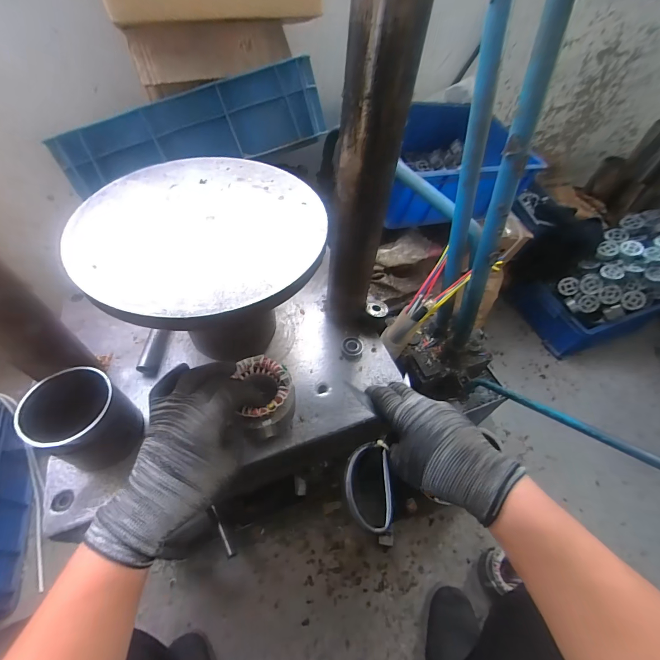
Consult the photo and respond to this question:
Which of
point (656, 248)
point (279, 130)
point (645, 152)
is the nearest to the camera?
point (279, 130)

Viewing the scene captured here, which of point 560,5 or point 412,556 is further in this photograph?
point 412,556

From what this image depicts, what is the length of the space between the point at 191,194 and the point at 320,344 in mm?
263

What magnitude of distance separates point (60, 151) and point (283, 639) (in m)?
0.90

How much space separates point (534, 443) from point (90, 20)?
4.182 ft

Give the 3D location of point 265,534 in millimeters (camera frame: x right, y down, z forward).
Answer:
(-137, 435, 708)

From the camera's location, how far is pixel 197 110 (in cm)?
51.7

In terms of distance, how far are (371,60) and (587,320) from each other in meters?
0.98

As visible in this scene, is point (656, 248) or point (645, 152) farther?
point (645, 152)

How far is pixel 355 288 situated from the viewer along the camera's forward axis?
18.61 inches

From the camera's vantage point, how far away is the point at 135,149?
1.696 ft

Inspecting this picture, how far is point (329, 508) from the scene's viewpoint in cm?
73.7

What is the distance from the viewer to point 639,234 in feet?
2.68

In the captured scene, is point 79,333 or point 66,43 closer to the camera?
point 79,333

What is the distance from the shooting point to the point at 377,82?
279mm

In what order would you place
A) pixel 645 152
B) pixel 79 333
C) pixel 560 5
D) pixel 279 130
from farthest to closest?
pixel 645 152 > pixel 279 130 > pixel 79 333 > pixel 560 5

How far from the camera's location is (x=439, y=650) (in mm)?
586

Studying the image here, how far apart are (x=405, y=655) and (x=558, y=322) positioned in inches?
33.67

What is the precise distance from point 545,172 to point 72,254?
4.300 ft

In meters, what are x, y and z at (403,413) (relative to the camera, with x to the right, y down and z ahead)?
(0.075, 0.084, 0.336)

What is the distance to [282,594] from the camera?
0.65 m

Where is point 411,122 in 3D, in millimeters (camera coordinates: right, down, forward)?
(214, -543, 871)

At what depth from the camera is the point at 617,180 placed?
41.60 inches
